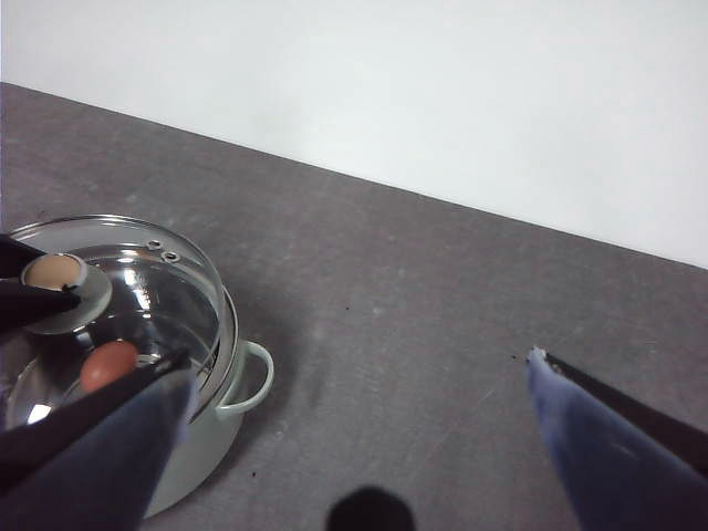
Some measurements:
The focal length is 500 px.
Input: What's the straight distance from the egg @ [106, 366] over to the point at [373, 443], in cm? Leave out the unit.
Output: 28.0
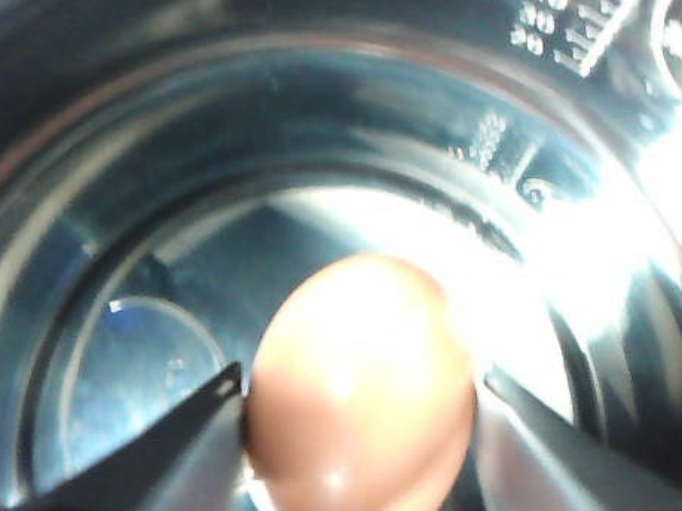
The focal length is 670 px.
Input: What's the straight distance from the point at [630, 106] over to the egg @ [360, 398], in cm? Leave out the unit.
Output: 8.4
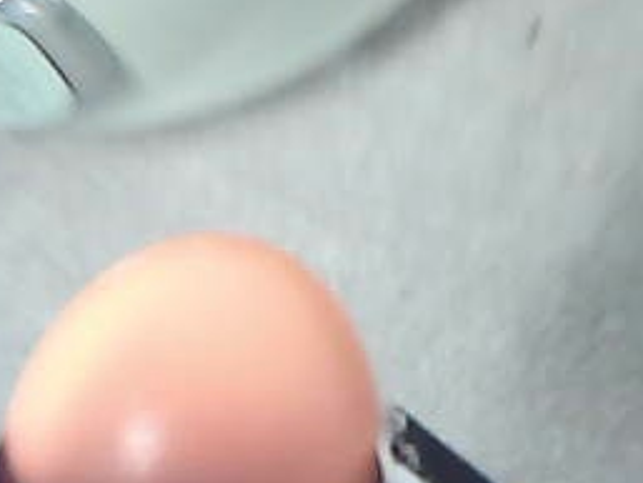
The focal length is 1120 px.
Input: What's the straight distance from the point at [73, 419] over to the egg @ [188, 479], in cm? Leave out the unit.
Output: 1.4
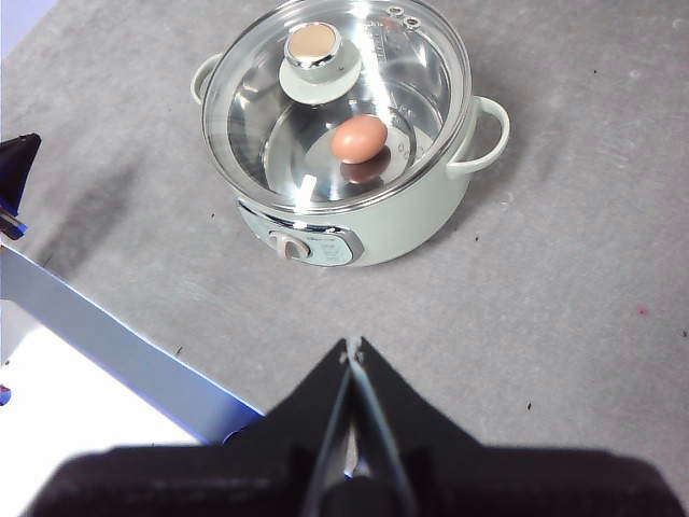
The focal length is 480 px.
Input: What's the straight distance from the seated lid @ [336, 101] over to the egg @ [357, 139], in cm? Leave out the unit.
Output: 7.2
